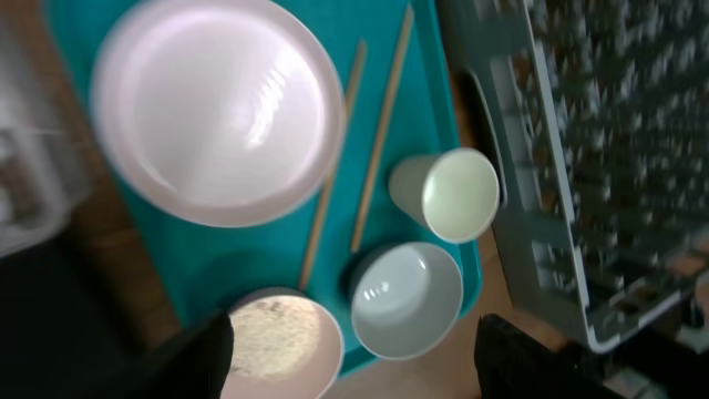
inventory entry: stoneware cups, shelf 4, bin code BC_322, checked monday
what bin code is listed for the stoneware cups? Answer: BC_322
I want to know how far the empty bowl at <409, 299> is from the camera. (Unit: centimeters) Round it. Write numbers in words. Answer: forty centimetres
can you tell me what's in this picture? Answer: a teal tray or mat with a big pale round dish, two thin sticks and some small cups or bowls on it or at its edge, next to a grey rack on the right.
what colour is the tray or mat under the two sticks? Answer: teal
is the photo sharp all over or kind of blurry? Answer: it's rather blurry, especially toward the left side and the edges.
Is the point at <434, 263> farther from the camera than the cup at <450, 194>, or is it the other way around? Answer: the point at <434, 263>
